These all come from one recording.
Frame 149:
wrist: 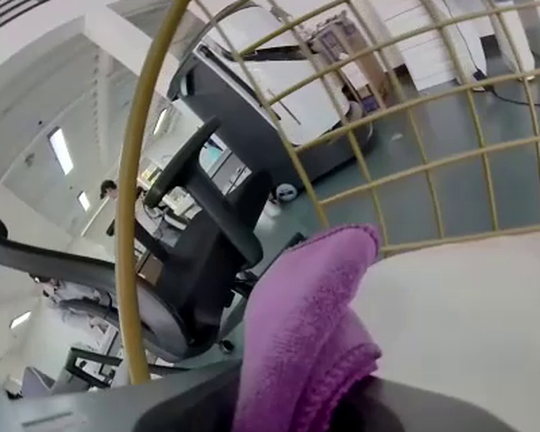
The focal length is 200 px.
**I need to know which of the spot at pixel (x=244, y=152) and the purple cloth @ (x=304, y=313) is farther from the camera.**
spot at pixel (x=244, y=152)

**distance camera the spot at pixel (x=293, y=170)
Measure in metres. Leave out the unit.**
1.229

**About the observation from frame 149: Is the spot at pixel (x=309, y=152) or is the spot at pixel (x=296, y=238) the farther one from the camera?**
spot at pixel (x=309, y=152)

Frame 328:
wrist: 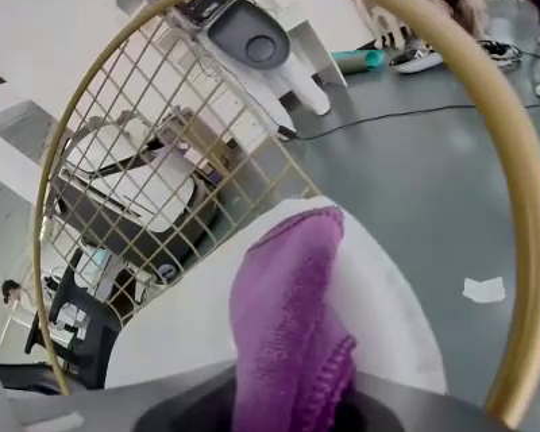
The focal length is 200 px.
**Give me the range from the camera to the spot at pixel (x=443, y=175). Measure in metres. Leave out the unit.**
0.581

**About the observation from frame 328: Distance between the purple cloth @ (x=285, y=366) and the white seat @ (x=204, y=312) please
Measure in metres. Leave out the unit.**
0.170

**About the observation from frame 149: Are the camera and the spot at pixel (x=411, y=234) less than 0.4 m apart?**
Nope.

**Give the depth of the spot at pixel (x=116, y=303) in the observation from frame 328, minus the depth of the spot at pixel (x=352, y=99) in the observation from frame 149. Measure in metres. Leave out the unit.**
-0.848

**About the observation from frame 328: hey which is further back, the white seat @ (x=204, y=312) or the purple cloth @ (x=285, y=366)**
white seat

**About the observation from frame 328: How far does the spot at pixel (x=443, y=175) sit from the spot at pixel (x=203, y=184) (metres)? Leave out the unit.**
1.418

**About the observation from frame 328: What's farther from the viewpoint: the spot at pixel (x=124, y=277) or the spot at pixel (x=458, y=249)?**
spot at pixel (x=124, y=277)

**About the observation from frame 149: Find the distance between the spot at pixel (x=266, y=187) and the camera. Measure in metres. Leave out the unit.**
0.597

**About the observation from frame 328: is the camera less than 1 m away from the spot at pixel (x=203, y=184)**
Nope.

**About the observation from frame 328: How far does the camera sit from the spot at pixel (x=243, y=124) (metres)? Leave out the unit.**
1.625

